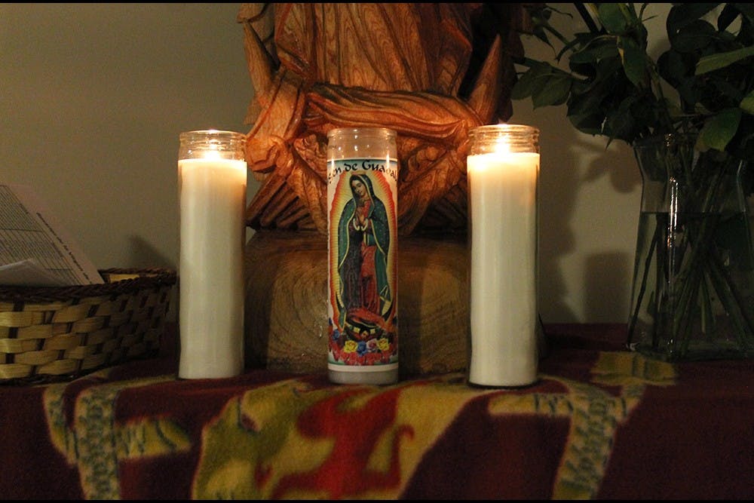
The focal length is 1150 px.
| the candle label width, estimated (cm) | 5.4 |
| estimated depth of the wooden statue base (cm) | 100.0 |
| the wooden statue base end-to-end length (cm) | 19.3 |
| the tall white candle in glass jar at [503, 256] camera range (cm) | 91.9 |
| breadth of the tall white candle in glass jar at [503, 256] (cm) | 5.1 |
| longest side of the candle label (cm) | 17.1 |
